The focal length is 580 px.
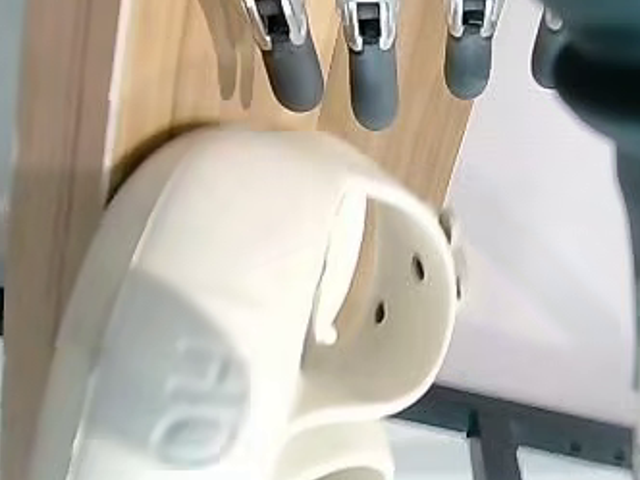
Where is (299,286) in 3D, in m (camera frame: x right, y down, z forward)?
(-0.003, 0.008, 0.102)

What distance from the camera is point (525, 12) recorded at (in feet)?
1.027

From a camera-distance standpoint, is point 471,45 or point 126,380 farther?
point 471,45

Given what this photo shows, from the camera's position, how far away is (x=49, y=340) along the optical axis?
9.7cm

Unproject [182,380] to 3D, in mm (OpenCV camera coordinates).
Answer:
(-20, 20, 90)

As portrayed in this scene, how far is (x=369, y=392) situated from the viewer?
0.574 feet

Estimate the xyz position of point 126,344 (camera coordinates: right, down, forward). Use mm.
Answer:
(-27, 15, 88)

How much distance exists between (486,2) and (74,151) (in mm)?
97

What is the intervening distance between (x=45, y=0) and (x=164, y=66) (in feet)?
0.067

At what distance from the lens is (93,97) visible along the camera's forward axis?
0.083 metres

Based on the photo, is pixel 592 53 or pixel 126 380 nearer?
pixel 592 53

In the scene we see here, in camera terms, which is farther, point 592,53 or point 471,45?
point 471,45

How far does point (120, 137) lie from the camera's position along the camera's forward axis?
9.1cm

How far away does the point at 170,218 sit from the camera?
91 mm

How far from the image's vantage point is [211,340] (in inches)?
3.62

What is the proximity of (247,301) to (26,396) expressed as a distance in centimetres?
3.7

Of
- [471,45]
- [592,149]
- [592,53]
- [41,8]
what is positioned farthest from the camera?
[592,149]

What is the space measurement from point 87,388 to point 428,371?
0.116 m

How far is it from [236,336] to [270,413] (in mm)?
15

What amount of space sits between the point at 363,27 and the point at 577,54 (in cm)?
9.1

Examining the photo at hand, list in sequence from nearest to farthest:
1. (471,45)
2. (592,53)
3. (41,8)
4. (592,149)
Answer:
1. (592,53)
2. (41,8)
3. (471,45)
4. (592,149)

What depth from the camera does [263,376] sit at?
0.317 feet

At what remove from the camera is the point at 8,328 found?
4.03 inches
